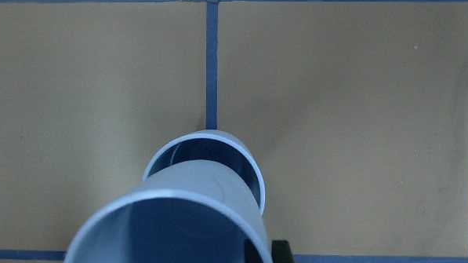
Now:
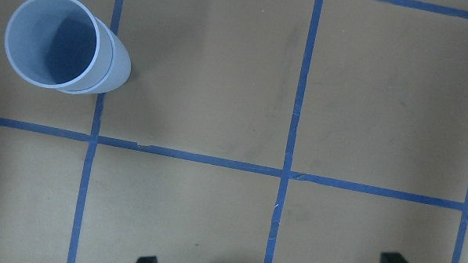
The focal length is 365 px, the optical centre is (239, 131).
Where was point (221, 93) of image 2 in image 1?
[372, 171]
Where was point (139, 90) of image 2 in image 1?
hidden
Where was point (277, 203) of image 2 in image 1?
out of view
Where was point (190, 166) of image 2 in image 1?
out of view
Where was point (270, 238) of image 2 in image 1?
out of view
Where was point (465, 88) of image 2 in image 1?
out of view
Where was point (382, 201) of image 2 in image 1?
out of view
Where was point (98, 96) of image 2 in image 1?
hidden
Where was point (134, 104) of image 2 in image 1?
hidden
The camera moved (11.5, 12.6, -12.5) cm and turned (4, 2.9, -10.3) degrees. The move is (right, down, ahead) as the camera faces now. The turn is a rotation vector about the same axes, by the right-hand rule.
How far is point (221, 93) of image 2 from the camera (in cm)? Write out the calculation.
In image 1: (372, 171)
Lens distortion: small
Without the rotation = (372, 171) rotated by (-4, -2.9, 10.3) degrees = (342, 218)
Shift in y = 218 − 93 = 125 px
Pixels from centre = 218 − 131 = 87 px
Depth = (focal length × move down − pixels from centre × move ahead) ÷ shift = (365 × 12.6 − 87 × (-12.5)) ÷ 125 = (4599 − (-1087.5)) ÷ 125 = 5686.5 ÷ 125 = 45.5 cm
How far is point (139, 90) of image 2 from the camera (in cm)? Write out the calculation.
In image 1: hidden, so can't triangulate
Depth ≈ 45.3 cm
